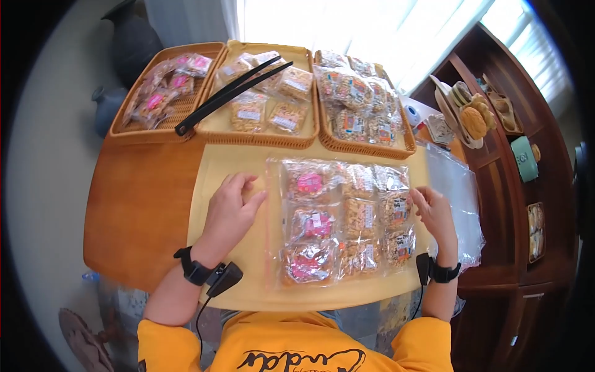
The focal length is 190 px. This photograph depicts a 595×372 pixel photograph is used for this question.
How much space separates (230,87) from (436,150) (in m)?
0.550

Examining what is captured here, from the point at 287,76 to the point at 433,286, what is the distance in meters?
0.527

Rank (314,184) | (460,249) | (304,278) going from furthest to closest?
1. (460,249)
2. (314,184)
3. (304,278)

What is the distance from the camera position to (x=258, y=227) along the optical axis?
0.323 metres

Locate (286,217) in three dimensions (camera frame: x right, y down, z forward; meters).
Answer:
(-0.019, 0.046, 0.324)

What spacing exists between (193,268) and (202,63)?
0.462 meters

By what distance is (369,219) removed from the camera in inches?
13.33

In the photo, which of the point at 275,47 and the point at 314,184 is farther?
the point at 275,47

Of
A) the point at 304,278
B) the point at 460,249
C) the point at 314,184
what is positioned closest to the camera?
the point at 304,278

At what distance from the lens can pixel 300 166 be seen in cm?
34.7

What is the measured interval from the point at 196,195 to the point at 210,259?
0.137 meters

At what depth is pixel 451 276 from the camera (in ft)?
0.805

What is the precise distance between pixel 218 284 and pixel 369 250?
0.265 metres

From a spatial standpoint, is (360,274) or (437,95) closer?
(360,274)

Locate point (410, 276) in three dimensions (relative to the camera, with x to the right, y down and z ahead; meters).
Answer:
(0.254, 0.195, 0.340)

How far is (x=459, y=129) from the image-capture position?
33.1 centimetres

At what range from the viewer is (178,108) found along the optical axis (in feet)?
1.155

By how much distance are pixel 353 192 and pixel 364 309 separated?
38.90 inches

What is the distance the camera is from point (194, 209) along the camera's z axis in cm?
30.0

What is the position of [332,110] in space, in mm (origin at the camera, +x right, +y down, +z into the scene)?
(76, -176, 392)

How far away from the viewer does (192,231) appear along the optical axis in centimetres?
29.1

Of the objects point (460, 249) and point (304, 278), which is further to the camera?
point (460, 249)

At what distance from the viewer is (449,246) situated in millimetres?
252
